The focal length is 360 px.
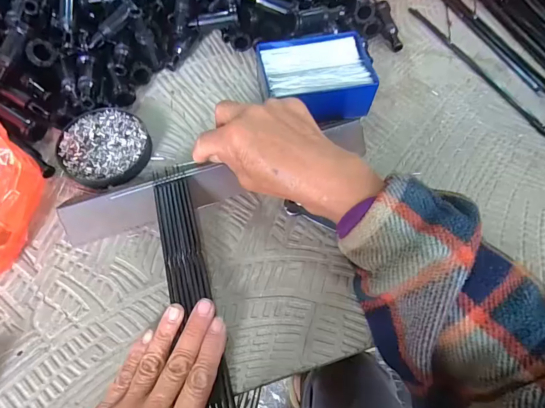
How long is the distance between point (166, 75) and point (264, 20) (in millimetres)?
126

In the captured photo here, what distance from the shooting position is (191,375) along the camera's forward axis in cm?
24.4

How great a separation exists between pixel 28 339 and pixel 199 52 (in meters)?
0.34

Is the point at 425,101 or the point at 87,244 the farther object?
the point at 425,101

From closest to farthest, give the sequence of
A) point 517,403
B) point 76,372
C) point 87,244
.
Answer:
point 517,403
point 76,372
point 87,244

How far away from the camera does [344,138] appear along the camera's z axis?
0.34 metres

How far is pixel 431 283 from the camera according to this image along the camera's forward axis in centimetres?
22.7

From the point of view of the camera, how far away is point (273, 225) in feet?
1.05

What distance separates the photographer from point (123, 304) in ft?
0.94

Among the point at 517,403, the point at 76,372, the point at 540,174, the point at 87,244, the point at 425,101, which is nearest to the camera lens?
the point at 517,403

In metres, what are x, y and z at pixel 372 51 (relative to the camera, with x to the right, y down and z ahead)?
(0.120, -0.183, 0.426)

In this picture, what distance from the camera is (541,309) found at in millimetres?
215

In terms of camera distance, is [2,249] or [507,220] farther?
[507,220]

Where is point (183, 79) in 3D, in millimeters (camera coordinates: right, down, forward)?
(-101, -141, 403)

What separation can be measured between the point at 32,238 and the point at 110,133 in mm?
119

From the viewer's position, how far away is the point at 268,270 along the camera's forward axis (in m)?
0.30

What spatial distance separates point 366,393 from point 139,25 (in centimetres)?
48.3

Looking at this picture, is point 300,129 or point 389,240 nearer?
point 389,240

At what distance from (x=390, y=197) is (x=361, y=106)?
165 millimetres

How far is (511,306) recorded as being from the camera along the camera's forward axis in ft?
0.72

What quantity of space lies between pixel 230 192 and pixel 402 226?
0.16 metres

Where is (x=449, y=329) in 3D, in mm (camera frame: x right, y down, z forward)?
(115, 82, 232)

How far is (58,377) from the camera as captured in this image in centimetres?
26.2
